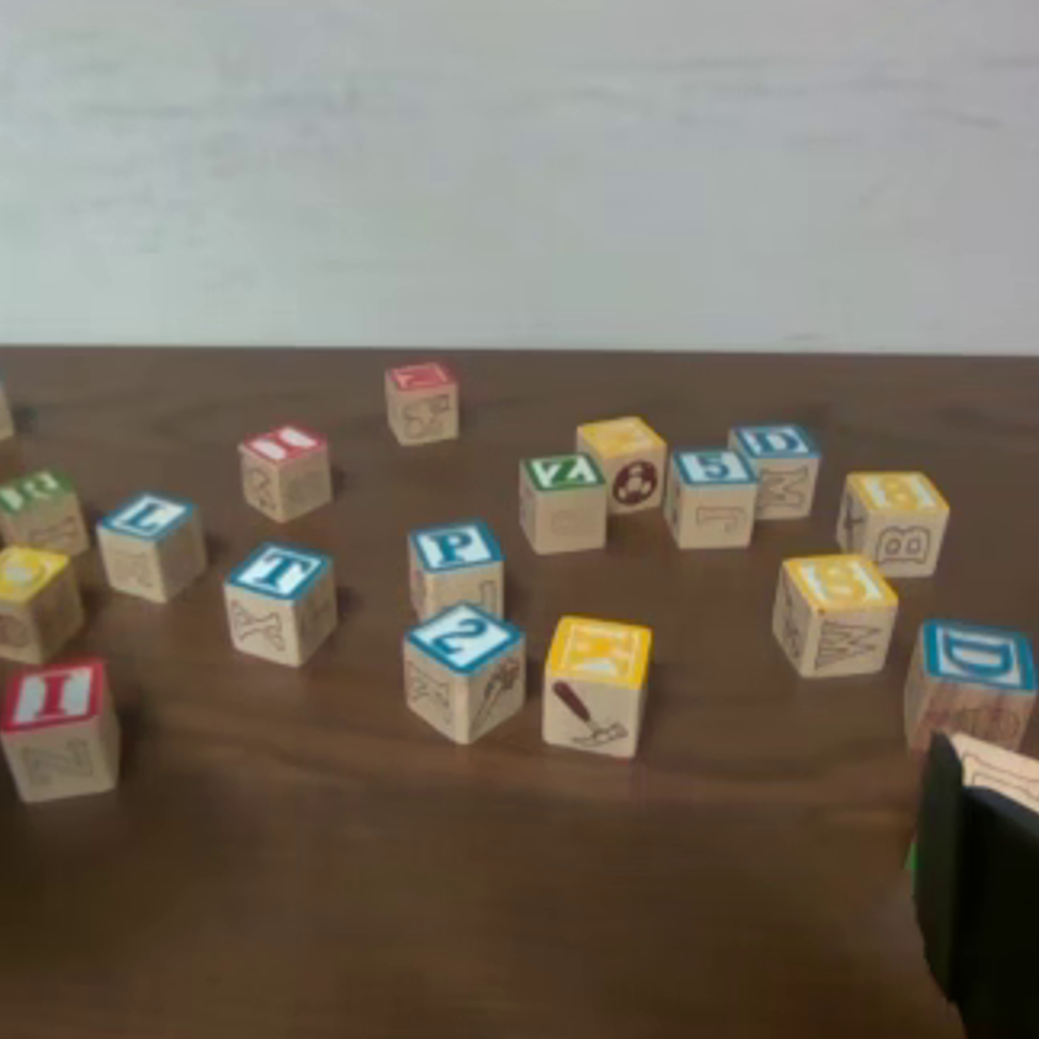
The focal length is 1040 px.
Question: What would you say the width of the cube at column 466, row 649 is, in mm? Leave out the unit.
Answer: 39

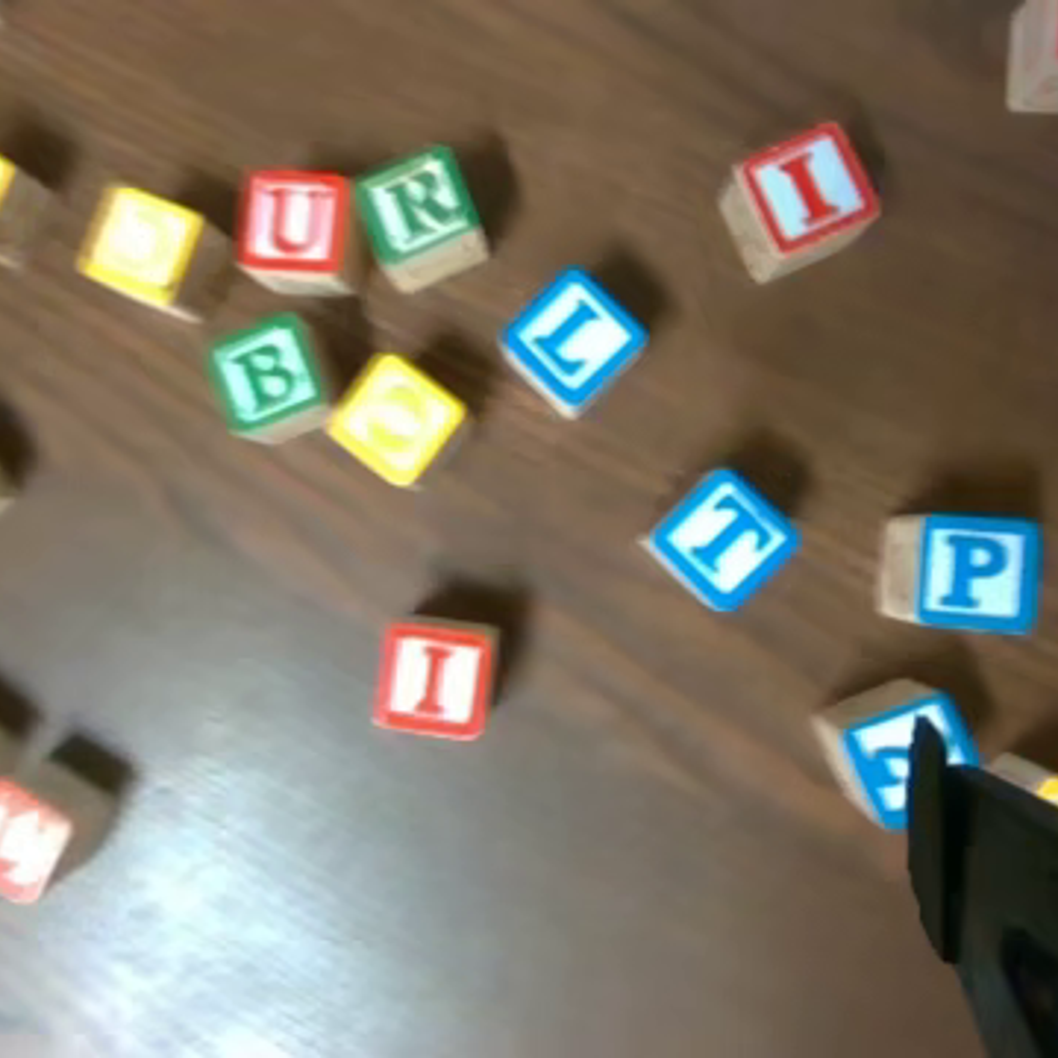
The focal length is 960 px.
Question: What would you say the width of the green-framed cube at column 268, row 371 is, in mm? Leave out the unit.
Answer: 32

